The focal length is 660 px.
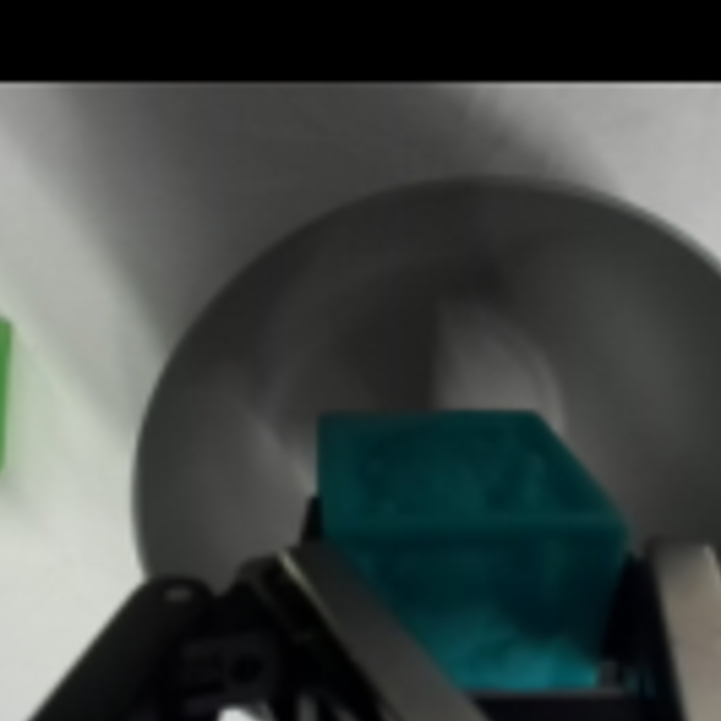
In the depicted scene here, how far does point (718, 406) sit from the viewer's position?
19.0 cm

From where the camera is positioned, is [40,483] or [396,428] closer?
[396,428]

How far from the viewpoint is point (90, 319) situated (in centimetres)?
21.5

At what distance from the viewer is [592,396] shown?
22.4cm

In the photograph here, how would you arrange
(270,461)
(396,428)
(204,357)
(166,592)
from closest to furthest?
(166,592) < (396,428) < (204,357) < (270,461)

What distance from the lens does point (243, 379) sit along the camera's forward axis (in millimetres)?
210

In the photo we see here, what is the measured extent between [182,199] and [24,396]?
0.287 feet

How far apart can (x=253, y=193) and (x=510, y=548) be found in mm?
139

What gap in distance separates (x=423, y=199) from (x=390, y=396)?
0.082m

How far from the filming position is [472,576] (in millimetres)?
116

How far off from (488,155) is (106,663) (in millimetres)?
178

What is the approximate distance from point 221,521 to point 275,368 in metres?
0.053

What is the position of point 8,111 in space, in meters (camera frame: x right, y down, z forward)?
(-0.105, -0.074, 0.199)

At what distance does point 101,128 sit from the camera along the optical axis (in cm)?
20.2

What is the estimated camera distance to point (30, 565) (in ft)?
0.776

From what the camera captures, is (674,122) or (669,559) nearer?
(669,559)

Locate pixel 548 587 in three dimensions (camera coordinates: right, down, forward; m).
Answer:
(0.034, 0.041, 0.118)

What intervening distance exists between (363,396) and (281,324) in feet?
0.123

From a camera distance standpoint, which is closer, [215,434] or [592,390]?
[215,434]

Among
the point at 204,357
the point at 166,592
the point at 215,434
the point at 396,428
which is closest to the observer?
the point at 166,592

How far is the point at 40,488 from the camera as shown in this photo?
22.9 cm

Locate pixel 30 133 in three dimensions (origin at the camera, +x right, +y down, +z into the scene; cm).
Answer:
(-10.0, -6.8, 20.0)

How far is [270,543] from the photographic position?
221 millimetres
